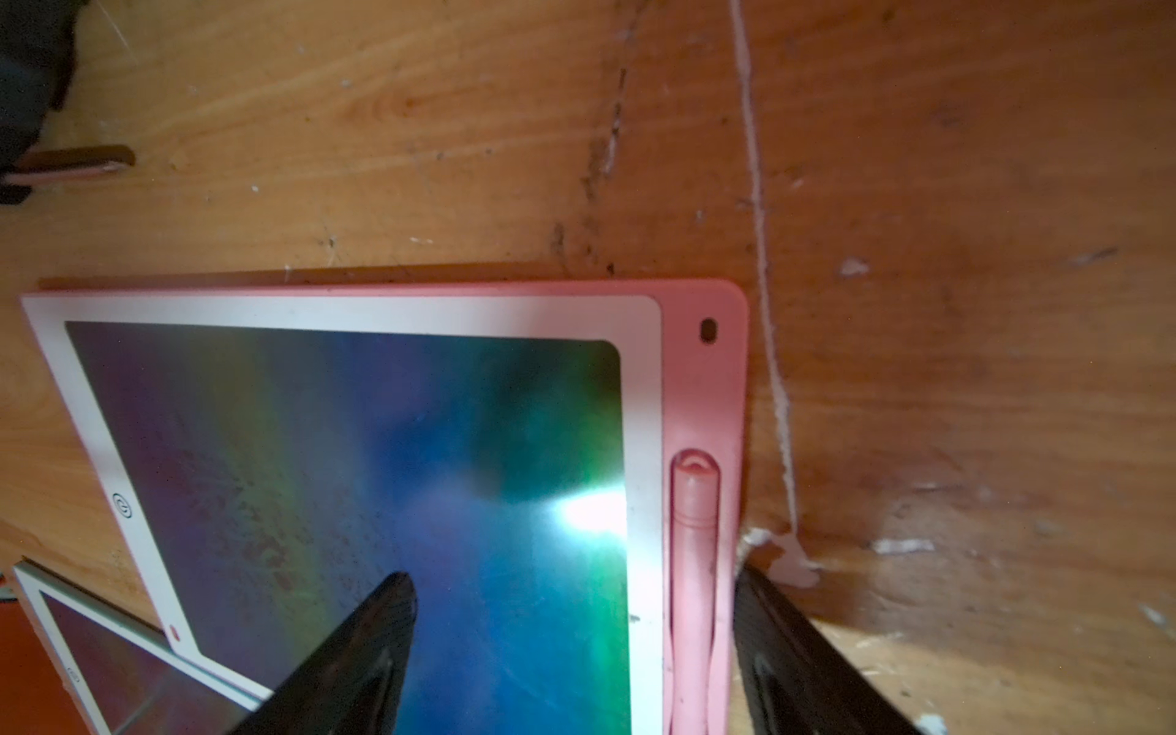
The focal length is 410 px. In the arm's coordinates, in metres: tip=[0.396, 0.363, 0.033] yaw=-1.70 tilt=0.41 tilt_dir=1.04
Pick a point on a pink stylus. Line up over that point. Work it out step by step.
Pink stylus: at (695, 541)
Where the gripper would land: (594, 565)
Error right in the picture ≈ 0.023 m
Error up in the picture ≈ 0.014 m
Picture right, in the arm's axes = (cos(yaw), sin(yaw)) = (cos(-1.70), sin(-1.70)) = (-0.129, -0.992)
Picture up, in the arm's axes = (-sin(yaw), cos(yaw)) = (0.992, -0.129)
Move = error right × picture right + error up × picture up = 0.023 × (-0.129, -0.992) + 0.014 × (0.992, -0.129) = (0.011, -0.025) m
New position = tip + move = (0.396, 0.363) + (0.011, -0.025) = (0.407, 0.338) m
Distance to move = √(0.011² + (-0.025)²) = 0.027 m
Lined up already (within 0.02 m)? 0.027 ≥ 0.02, so no
